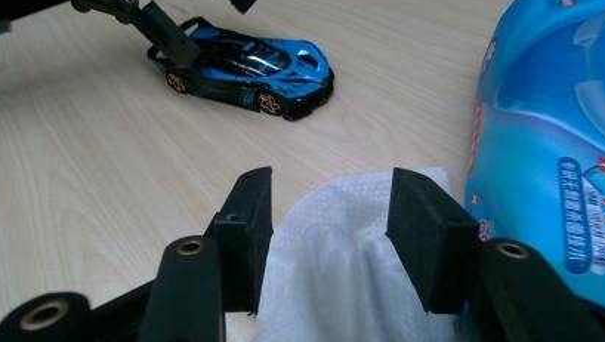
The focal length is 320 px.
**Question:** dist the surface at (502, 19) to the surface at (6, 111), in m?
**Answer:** 0.400 m

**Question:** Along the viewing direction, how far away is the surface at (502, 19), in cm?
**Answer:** 20.1 cm

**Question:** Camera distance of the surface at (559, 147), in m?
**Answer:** 0.114 m

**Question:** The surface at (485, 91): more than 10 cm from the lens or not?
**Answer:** Yep

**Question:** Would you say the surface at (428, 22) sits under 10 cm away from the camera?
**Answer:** Nope

